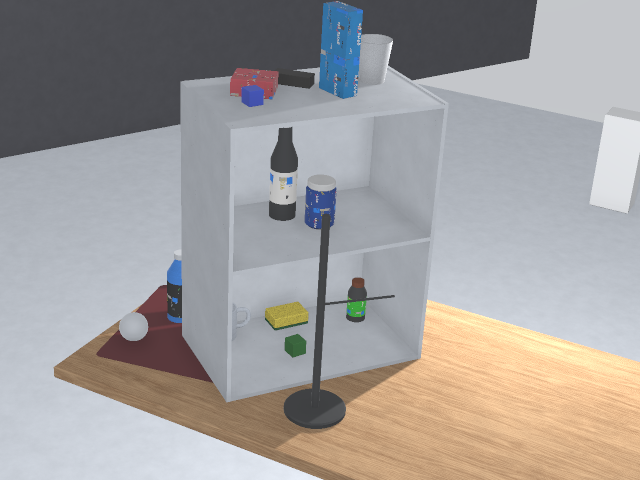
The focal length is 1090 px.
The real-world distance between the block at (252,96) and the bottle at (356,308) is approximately 2.2 ft.
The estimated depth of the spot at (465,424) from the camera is 7.6 ft.
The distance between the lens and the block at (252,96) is 7.1 ft.
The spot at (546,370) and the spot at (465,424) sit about 1.0 ft from each other.
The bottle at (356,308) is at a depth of 8.6 ft.
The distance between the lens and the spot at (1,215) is 16.8 ft.
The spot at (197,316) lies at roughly 8.0 ft from the camera.
